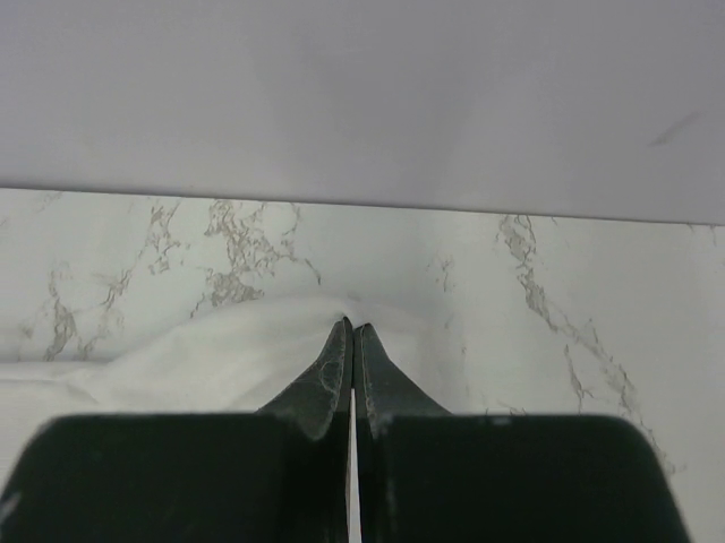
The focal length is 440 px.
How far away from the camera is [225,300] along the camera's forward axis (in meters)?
0.246

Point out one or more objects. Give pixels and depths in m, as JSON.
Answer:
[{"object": "cloth", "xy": [204, 356], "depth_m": 0.234}]

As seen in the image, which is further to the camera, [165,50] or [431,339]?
[431,339]

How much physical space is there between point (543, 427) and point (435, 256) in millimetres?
217

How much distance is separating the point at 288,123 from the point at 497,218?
12.9 centimetres

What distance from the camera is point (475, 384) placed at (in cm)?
22.7

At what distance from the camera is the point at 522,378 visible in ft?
0.743

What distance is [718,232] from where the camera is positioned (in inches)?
9.53

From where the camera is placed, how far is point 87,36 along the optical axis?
0.511 feet

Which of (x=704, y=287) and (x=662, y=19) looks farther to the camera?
(x=704, y=287)

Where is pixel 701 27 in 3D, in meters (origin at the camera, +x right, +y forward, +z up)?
(0.101, 0.131, 0.073)

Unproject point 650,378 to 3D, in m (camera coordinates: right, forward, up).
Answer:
(0.148, 0.223, -0.054)

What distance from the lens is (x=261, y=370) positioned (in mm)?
232

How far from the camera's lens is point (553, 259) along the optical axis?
24.3 cm

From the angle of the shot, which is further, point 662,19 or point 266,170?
point 266,170

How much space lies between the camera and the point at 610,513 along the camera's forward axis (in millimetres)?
29

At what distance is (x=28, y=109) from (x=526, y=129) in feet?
0.729

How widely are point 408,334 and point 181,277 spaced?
0.132 metres
